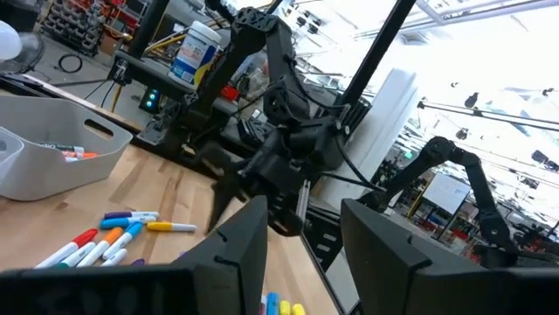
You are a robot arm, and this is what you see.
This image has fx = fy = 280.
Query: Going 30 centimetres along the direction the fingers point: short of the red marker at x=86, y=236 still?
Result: No
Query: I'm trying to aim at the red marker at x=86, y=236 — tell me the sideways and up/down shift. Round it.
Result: Centering the claw on the red marker at x=86, y=236 means moving it 25 centimetres left and 15 centimetres down.
